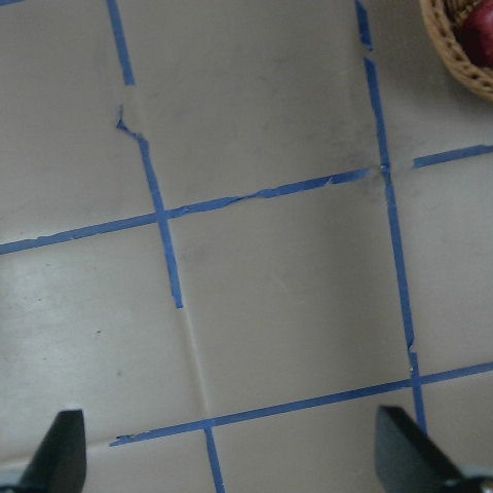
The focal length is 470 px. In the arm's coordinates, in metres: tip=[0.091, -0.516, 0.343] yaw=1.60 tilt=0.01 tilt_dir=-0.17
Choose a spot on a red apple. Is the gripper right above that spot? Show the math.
Red apple: at (488, 36)
Spot straight below the gripper: (205, 267)
Gap right in the picture: about 0.247 m
Gap up in the picture: about 0.211 m
Picture right, in the arm's axes = (cos(yaw), sin(yaw)) = (cos(1.60), sin(1.60)) = (-0.029, 1.000)
Picture up, in the arm's axes = (-sin(yaw), cos(yaw)) = (-1.000, -0.029)
Move = gap right * picture right + gap up * picture up = 0.247 * (-0.029, 1.000) + 0.211 * (-1.000, -0.029) = (-0.218, 0.241) m
Target = tip + move = (0.091, -0.516) + (-0.218, 0.241) = (-0.127, -0.275) m
Distance to move = sqrt((-0.218)^2 + 0.241^2) = 0.325 m
Lined up (within 0.02 m)? 0.325 >= 0.02, so no
